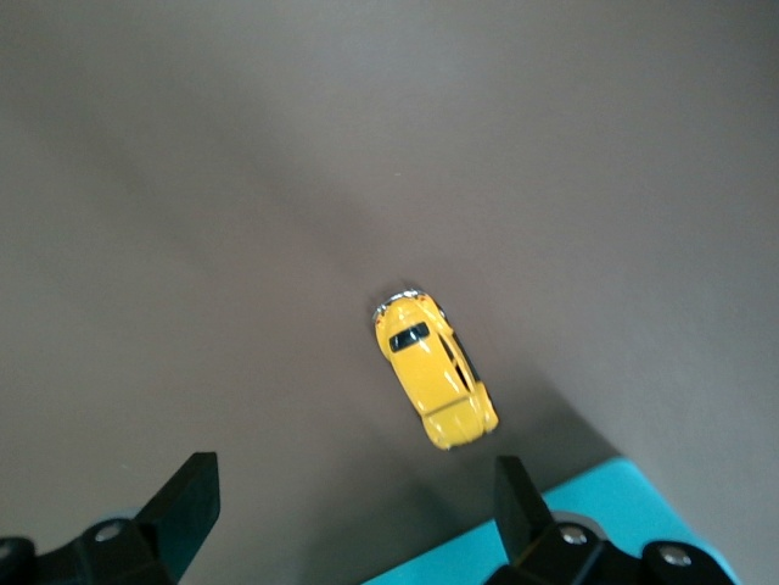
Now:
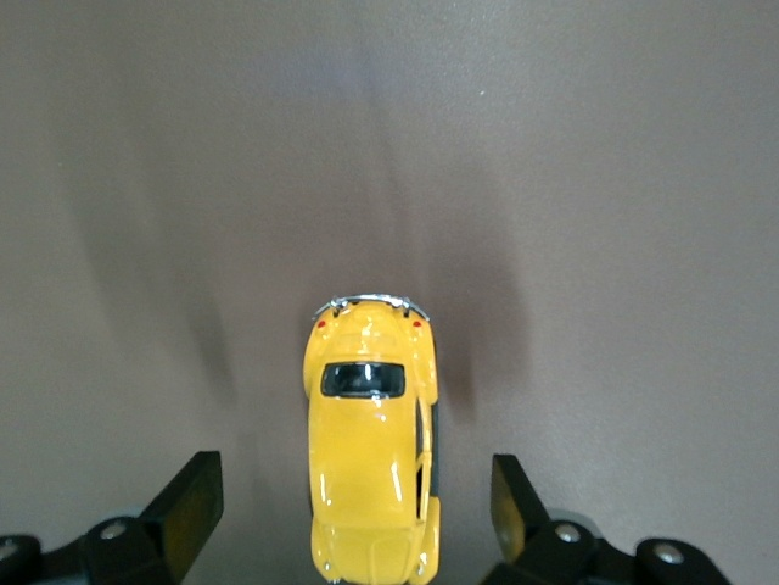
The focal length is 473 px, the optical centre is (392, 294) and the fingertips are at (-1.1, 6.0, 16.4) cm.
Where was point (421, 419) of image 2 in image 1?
[446, 343]
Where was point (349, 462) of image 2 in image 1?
[420, 376]
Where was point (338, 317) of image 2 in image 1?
[385, 315]
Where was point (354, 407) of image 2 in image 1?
[411, 351]
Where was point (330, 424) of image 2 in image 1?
[404, 365]
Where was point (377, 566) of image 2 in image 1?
[464, 427]
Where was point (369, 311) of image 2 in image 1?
[398, 305]
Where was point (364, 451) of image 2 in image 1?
[424, 368]
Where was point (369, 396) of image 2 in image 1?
[416, 343]
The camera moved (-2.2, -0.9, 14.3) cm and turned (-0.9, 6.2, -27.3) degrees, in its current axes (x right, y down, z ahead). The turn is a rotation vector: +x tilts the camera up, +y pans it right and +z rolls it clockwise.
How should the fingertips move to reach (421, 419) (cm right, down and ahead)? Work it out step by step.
Match in image 1: (446, 343)
Lens distortion: small
Corrected for the turn = (446, 343) rotated by (0.9, -6.2, 27.3) degrees = (370, 343)
Shift in y = 343 - 419 = -76 px
Pixels from centre = 343 - 294 = 49 px
Depth = (focal length * move down - pixels from centre * move ahead) / shift = (473 * (-0.9) - 49 * 14.3) / (-76) = (-425.7 - 700.7) / (-76) = -1126.4 / (-76) = 14.8 cm
Right of the camera = (x - centre x) * depth / focal length = (421 - 392) * 14.8 / 473 = 0.9 cm
Down from the camera = (y - centre y) * depth / focal length = (419 - 294) * 14.8 / 473 = 3.9 cm
Offset = (right, down, depth) - fingertips = (0.9, 3.9, 14.8) - (-1.1, 6.0, 16.4) = (2.0, -2.1, -1.6) cm
Between the fingers? no
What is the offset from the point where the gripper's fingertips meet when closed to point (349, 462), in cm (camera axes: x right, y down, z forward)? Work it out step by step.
Match in image 1: (420, 376)
Lens distortion: small
Corrected for the turn = (420, 376) rotated by (0.9, -6.2, 27.3) degrees = (332, 361)
Shift in y = 361 - 462 = -101 px
Pixels from centre = 361 - 294 = 67 px
Depth = (focal length * move down - pixels from centre * move ahead) / shift = (473 * (-0.9) - 67 * 14.3) / (-101) = (-425.7 - 958.1) / (-101) = -1383.8 / (-101) = 13.7 cm
Right of the camera = (x - centre x) * depth / focal length = (349 - 392) * 13.7 / 473 = -1.2 cm
Down from the camera = (y - centre y) * depth / focal length = (462 - 294) * 13.7 / 473 = 4.9 cm
Offset = (right, down, depth) - fingertips = (-1.2, 4.9, 13.7) - (-1.1, 6.0, 16.4) = (-0.1, -1.1, -2.7) cm
Between the fingers? maybe
